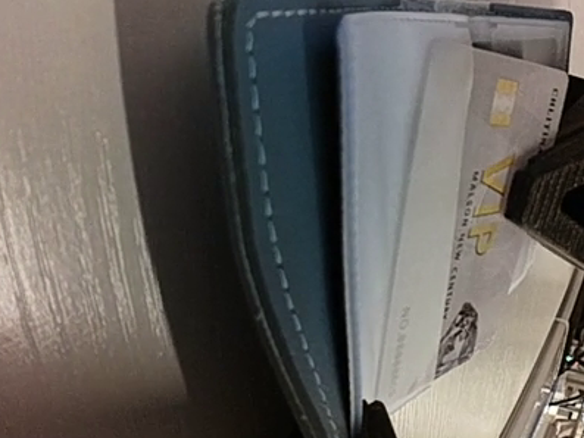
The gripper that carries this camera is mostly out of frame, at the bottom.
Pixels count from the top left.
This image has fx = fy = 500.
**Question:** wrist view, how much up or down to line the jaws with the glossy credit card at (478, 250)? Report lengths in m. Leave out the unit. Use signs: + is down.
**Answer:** -0.013

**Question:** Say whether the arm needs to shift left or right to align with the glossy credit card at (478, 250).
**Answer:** right

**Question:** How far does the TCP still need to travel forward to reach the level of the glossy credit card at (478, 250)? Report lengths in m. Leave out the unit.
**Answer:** 0.045

